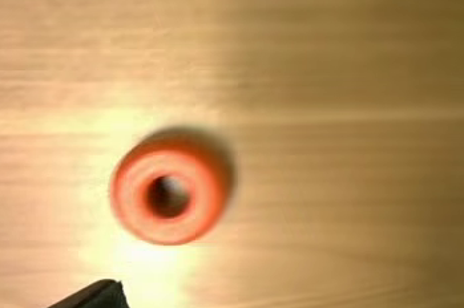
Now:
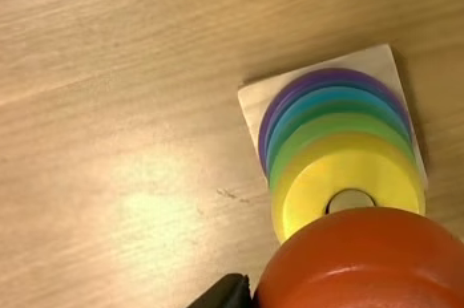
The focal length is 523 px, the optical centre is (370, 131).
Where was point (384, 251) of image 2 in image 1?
moved
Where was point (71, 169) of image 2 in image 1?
out of view
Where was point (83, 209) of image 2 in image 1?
out of view
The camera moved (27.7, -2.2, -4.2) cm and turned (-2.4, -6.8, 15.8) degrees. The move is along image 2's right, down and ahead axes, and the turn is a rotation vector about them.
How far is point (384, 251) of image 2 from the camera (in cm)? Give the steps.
Match in image 1: it moved, so can't triangulate
Estimated depth ≈ 7.9 cm
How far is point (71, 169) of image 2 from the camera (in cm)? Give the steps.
Match in image 1: out of view, so can't triangulate
Estimated depth ≈ 28.3 cm
